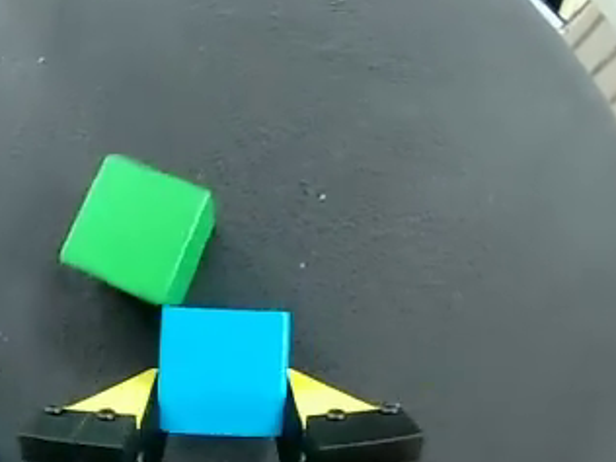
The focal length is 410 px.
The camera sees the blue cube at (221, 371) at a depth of 8.8 centimetres.
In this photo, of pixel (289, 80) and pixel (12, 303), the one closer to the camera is pixel (12, 303).
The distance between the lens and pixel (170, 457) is 10.7 centimetres.
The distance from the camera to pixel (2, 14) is 13.4 centimetres.
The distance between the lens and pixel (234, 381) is 8.9 centimetres.
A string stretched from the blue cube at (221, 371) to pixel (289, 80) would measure 10.5 centimetres.
